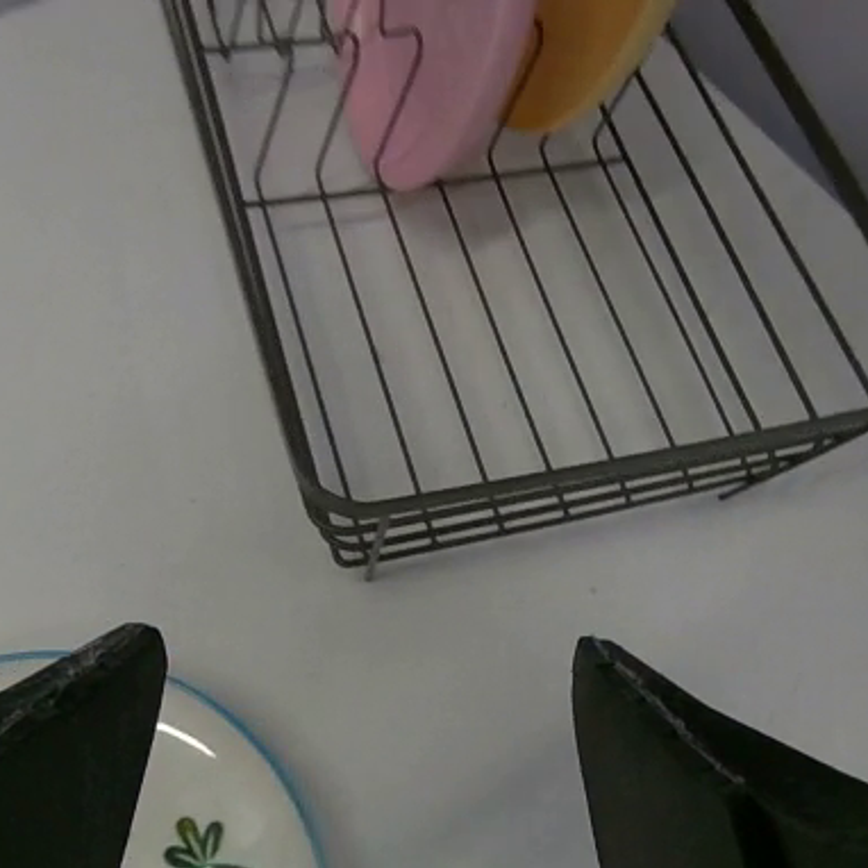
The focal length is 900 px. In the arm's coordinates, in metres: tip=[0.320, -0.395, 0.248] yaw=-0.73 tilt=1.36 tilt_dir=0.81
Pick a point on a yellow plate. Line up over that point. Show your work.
Yellow plate: pixel (596, 39)
Spot straight below the gripper: (301, 850)
Error right in the image ≈ 0.094 m
Error up in the image ≈ 0.296 m
Image right, in the arm's axes = (cos(yaw), sin(yaw)) = (cos(-0.73), sin(-0.73)) = (0.745, -0.667)
Image up, in the arm's axes = (-sin(yaw), cos(yaw)) = (0.667, 0.745)
Move = error right × image right + error up × image up = 0.094 × (0.745, -0.667) + 0.296 × (0.667, 0.745) = (0.267, 0.158) m
Goal = tip + move = (0.320, -0.395) + (0.267, 0.158) = (0.587, -0.237) m
Length of the move = √(0.267² + 0.158²) = 0.310 m
Lined up before moving (within 0.02 m)? 0.310 ≥ 0.02, so no
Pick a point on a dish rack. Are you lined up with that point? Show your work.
Dish rack: pixel (621, 316)
Spot straight below the gripper: (301, 850)
Error right in the image ≈ 0.149 m
Error up in the image ≈ 0.270 m
Image right, in the arm's axes = (cos(yaw), sin(yaw)) = (cos(-0.73), sin(-0.73)) = (0.745, -0.667)
Image up, in the arm's axes = (-sin(yaw), cos(yaw)) = (0.667, 0.745)
Move = error right × image right + error up × image up = 0.149 × (0.745, -0.667) + 0.270 × (0.667, 0.745) = (0.291, 0.102) m
Goal = tip + move = (0.320, -0.395) + (0.291, 0.102) = (0.611, -0.293) m
Length of the move = √(0.291² + 0.102²) = 0.308 m
Lined up (within 0.02 m)? 0.308 ≥ 0.02, so no
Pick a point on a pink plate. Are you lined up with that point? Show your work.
Pink plate: pixel (455, 78)
Spot straight below the gripper: (301, 850)
Error right in the image ≈ 0.041 m
Error up in the image ≈ 0.300 m
Image right, in the arm's axes = (cos(yaw), sin(yaw)) = (cos(-0.73), sin(-0.73)) = (0.745, -0.667)
Image up, in the arm's axes = (-sin(yaw), cos(yaw)) = (0.667, 0.745)
Move = error right × image right + error up × image up = 0.041 × (0.745, -0.667) + 0.300 × (0.667, 0.745) = (0.231, 0.196) m
Goal = tip + move = (0.320, -0.395) + (0.231, 0.196) = (0.551, -0.199) m
Length of the move = √(0.231² + 0.196²) = 0.303 m
Lined up (within 0.02 m)? 0.303 ≥ 0.02, so no
